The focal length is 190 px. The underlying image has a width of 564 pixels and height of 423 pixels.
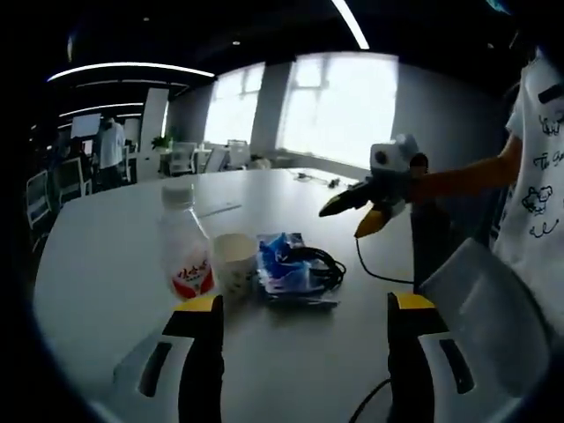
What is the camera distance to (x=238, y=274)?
0.228 metres

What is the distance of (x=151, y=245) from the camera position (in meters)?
0.309

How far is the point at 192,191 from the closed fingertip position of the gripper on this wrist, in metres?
0.123

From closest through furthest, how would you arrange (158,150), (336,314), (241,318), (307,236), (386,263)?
(241,318) < (336,314) < (386,263) < (307,236) < (158,150)

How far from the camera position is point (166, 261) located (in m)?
0.140

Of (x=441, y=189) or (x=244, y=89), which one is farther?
(x=244, y=89)

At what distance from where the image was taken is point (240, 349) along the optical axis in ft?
0.570

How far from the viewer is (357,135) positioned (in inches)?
87.78

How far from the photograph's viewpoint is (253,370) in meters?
0.150

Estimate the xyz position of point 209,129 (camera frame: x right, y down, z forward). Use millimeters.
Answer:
(-2088, -2032, 3590)

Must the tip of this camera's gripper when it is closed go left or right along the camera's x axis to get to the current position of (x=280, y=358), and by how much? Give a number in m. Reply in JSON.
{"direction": "left", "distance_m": 0.020}

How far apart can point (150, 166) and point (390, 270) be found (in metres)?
3.314

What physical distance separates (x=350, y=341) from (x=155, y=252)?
388mm

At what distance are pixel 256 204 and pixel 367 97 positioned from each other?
230.9 centimetres

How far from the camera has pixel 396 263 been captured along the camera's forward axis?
0.420m

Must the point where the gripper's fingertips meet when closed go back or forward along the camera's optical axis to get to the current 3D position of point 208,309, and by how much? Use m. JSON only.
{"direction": "back", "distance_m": 0.044}

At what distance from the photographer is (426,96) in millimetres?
1541

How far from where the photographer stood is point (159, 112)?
3.444 m

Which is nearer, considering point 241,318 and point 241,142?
point 241,318

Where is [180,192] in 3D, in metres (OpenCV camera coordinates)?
(-0.102, -0.021, 0.135)

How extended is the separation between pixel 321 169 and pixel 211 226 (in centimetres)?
229.5

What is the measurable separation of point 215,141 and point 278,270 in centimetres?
412.0

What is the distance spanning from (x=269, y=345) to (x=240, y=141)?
2.560 meters

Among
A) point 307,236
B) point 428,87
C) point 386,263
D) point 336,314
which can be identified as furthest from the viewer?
point 428,87

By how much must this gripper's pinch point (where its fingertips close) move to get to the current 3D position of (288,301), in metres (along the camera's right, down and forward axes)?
(-0.014, 0.075, 0.132)

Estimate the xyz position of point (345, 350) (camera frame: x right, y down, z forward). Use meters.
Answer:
(0.060, 0.174, 0.192)
